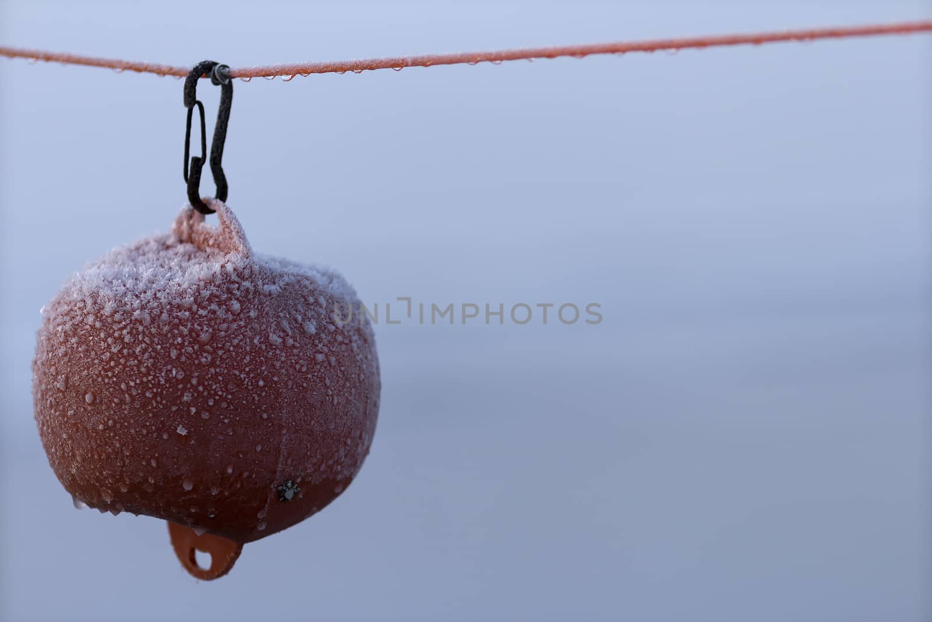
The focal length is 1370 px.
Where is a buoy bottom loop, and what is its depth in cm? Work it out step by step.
Location: (203, 545)
Opposite edges: (169, 536), (233, 563)
Apparent size = sqrt((233 - 169)**2 + (563 - 536)**2) = 69 px
Real size ~ 3.2 cm
Distance = focal length * real size / apparent size = 1370 * 3.2 / 69 = 63.5 cm
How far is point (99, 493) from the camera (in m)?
0.556
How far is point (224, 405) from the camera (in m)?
0.541
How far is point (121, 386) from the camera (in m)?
0.537
